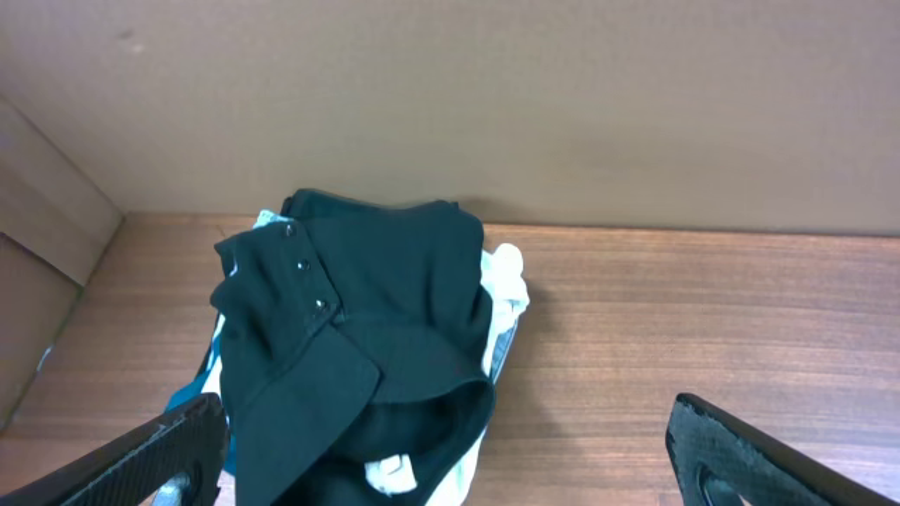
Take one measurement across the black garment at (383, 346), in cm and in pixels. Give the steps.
Actual span ≈ 18.2 cm
Opposite edges: (222, 350), (483, 345)
Span in the image = √((483 - 222)² + (350 - 345)²) = 261 px
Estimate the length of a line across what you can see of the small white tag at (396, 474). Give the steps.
Actual span ≈ 2.8 cm
Opposite edges: (369, 482), (411, 470)
Span in the image = √((411 - 369)² + (482 - 470)²) = 44 px
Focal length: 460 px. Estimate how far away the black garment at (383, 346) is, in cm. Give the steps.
Distance from the camera = focal length × actual span / span in the image = 460 × 18.2 / 261 = 32.1 cm
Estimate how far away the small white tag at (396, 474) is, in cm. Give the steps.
Distance from the camera = focal length × actual span / span in the image = 460 × 2.8 / 44 = 29.3 cm
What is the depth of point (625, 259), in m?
0.521
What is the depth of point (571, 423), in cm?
42.9
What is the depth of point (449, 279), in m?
0.350
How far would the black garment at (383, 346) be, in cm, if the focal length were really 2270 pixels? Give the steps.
Distance from the camera = focal length × actual span / span in the image = 2270 × 18.2 / 261 = 158.3 cm
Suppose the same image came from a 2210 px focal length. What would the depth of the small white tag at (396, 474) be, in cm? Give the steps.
Distance from the camera = focal length × actual span / span in the image = 2210 × 2.8 / 44 = 140.6 cm
